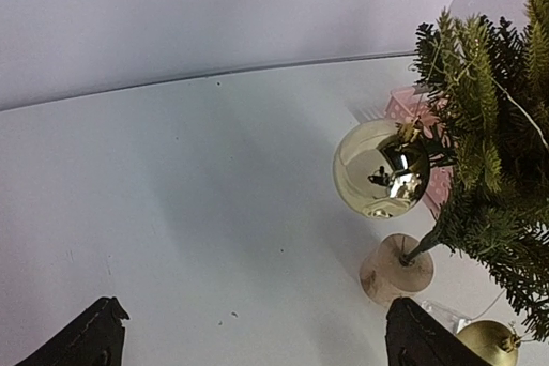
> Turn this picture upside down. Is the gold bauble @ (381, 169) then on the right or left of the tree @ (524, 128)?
Right
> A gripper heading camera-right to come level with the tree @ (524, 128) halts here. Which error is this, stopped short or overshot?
Stopped short
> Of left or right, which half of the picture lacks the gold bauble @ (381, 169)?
Left
